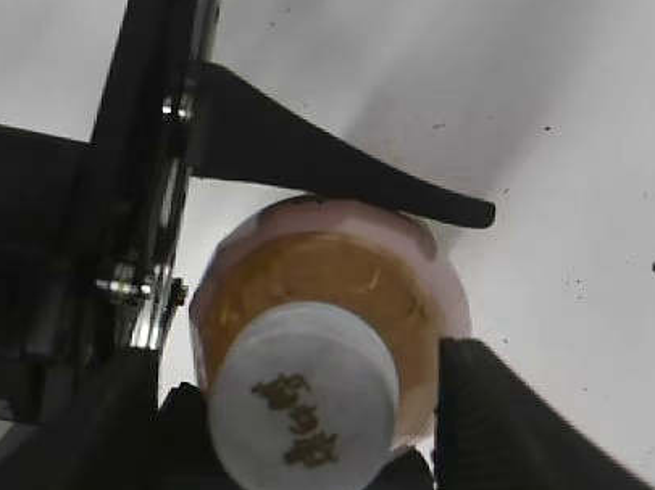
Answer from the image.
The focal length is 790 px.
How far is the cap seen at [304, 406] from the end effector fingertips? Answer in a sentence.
The Euclidean distance from the gripper fingertips to the cap seen at [304, 406] is 1.5 cm.
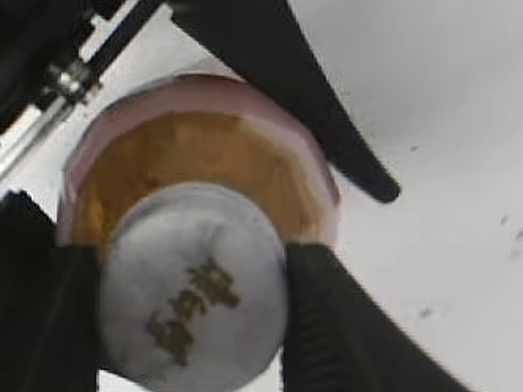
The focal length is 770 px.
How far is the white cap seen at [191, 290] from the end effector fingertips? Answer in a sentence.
The Euclidean distance from the gripper fingertips to the white cap seen at [191, 290] is 1.7 cm.
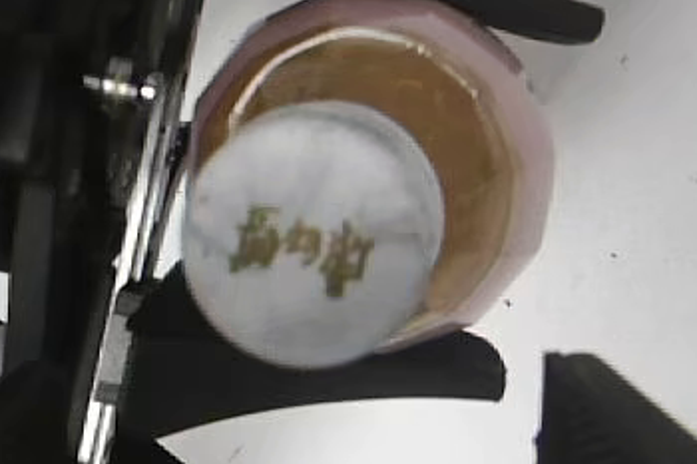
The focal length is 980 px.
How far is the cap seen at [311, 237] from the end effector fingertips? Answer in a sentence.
The Euclidean distance from the gripper fingertips to the cap seen at [311, 237] is 3.1 cm.
